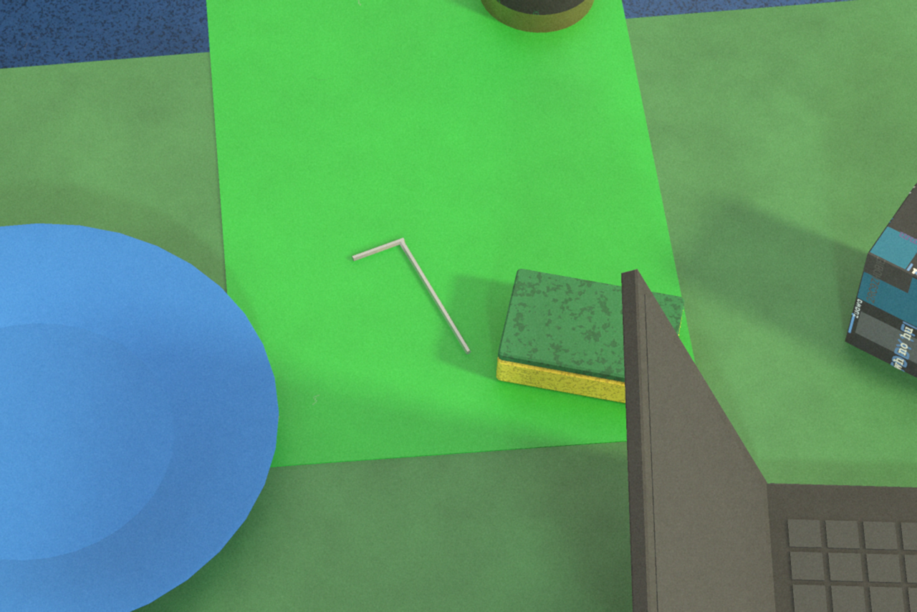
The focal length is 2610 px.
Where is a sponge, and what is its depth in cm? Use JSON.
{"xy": [569, 335], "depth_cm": 135.5}
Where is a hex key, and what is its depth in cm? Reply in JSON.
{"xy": [424, 281], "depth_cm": 140.1}
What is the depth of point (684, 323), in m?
1.393
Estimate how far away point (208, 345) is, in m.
1.357
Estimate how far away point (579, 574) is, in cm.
129.7
